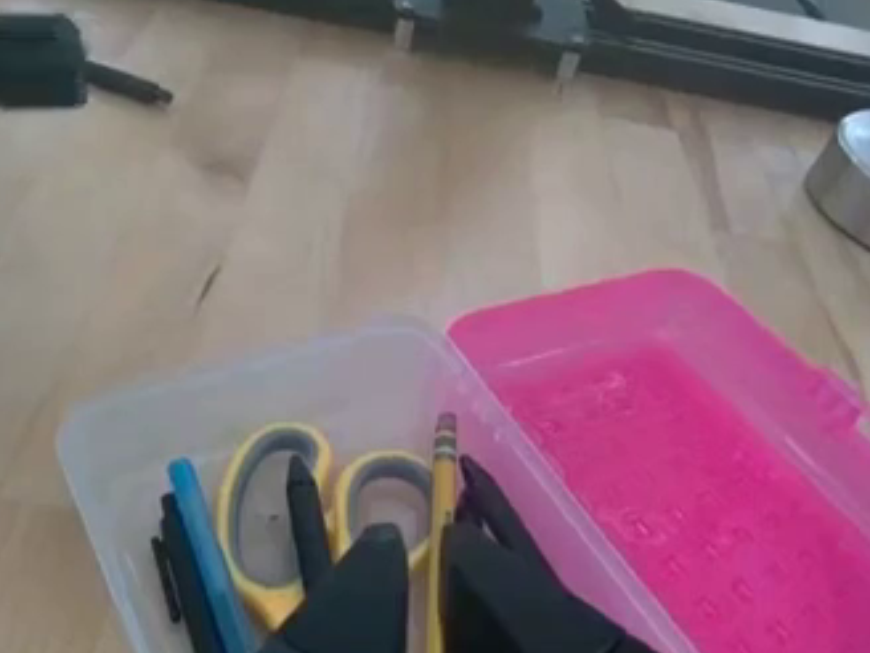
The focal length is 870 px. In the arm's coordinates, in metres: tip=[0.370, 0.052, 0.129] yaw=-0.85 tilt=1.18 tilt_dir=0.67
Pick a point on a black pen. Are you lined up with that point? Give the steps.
Black pen: at (186, 582)
Spot straight below the gripper: below the picture
Error right in the picture ≈ -0.042 m
Error up in the picture ≈ 0.085 m
Picture right, in the arm's axes = (cos(yaw), sin(yaw)) = (cos(-0.85), sin(-0.85)) = (0.660, -0.751)
Picture up, in the arm's axes = (-sin(yaw), cos(yaw)) = (0.751, 0.660)
Move = error right × picture right + error up × picture up = -0.042 × (0.660, -0.751) + 0.085 × (0.751, 0.660) = (0.036, 0.088) m
Goal = tip + move = (0.370, 0.052) + (0.036, 0.088) = (0.406, 0.140) m
Distance to move = √(0.036² + 0.088²) = 0.095 m
Lined up (within 0.02 m)? 0.095 ≥ 0.02, so no
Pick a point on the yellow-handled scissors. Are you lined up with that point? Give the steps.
Yellow-handled scissors: at (287, 436)
Spot straight below the gripper: below the picture
Error right in the picture ≈ -0.016 m
Error up in the picture ≈ 0.143 m
Picture right, in the arm's axes = (cos(yaw), sin(yaw)) = (cos(-0.85), sin(-0.85)) = (0.660, -0.751)
Picture up, in the arm's axes = (-sin(yaw), cos(yaw)) = (0.751, 0.660)
Move = error right × picture right + error up × picture up = -0.016 × (0.660, -0.751) + 0.143 × (0.751, 0.660) = (0.097, 0.106) m
Goal = tip + move = (0.370, 0.052) + (0.097, 0.106) = (0.467, 0.158) m
Distance to move = √(0.097² + 0.106²) = 0.144 m
Lined up (within 0.02 m)? 0.144 ≥ 0.02, so no
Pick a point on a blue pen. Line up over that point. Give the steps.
Blue pen: at (181, 473)
Spot straight below the gripper: below the picture
Error right in the picture ≈ -0.049 m
Error up in the picture ≈ 0.119 m
Picture right, in the arm's axes = (cos(yaw), sin(yaw)) = (cos(-0.85), sin(-0.85)) = (0.660, -0.751)
Picture up, in the arm's axes = (-sin(yaw), cos(yaw)) = (0.751, 0.660)
Move = error right × picture right + error up × picture up = -0.049 × (0.660, -0.751) + 0.119 × (0.751, 0.660) = (0.057, 0.115) m
Goal = tip + move = (0.370, 0.052) + (0.057, 0.115) = (0.427, 0.167) m
Distance to move = √(0.057² + 0.115²) = 0.128 m
Already lined up (within 0.02 m)? 0.128 ≥ 0.02, so no
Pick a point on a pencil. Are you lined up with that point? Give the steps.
Pencil: at (446, 468)
Spot straight below the gripper: below the picture
Error right in the picture ≈ 0.036 m
Error up in the picture ≈ 0.130 m
Picture right, in the arm's axes = (cos(yaw), sin(yaw)) = (cos(-0.85), sin(-0.85)) = (0.660, -0.751)
Picture up, in the arm's axes = (-sin(yaw), cos(yaw)) = (0.751, 0.660)
Move = error right × picture right + error up × picture up = 0.036 × (0.660, -0.751) + 0.130 × (0.751, 0.660) = (0.121, 0.059) m
Goal = tip + move = (0.370, 0.052) + (0.121, 0.059) = (0.491, 0.111) m
Distance to move = √(0.121² + 0.059²) = 0.135 m
Lined up (within 0.02 m)? 0.135 ≥ 0.02, so no
